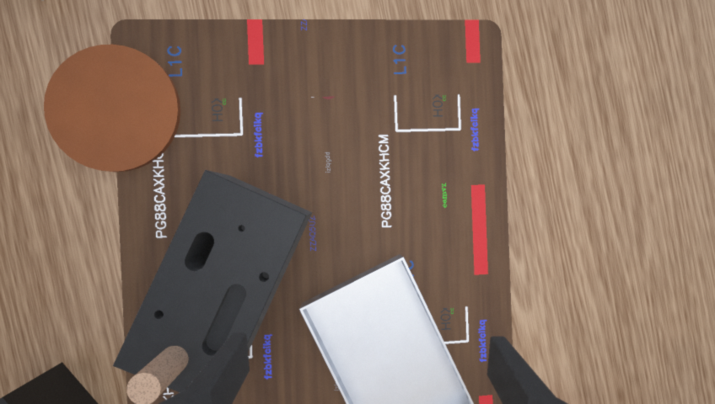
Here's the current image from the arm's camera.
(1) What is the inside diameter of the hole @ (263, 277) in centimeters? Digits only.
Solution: 0.6
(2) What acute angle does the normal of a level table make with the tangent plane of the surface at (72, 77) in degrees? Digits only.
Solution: 90
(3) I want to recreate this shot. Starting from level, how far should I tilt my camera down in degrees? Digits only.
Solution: 86
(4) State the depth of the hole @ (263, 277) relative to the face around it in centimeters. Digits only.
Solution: 0.9
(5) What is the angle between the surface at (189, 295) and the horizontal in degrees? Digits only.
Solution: 0
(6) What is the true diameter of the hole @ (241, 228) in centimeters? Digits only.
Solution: 0.4
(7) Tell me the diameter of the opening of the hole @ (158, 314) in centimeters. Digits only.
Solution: 0.6
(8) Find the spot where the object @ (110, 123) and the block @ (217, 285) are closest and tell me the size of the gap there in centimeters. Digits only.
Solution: 5.0
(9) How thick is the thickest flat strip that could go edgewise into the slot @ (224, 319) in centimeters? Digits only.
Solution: 1.2
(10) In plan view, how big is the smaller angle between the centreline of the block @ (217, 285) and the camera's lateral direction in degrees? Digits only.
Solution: 65
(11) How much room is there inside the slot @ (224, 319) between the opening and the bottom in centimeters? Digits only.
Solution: 0.6
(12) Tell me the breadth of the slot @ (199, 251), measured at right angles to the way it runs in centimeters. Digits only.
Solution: 1.3
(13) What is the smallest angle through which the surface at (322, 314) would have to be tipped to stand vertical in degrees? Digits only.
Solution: 90
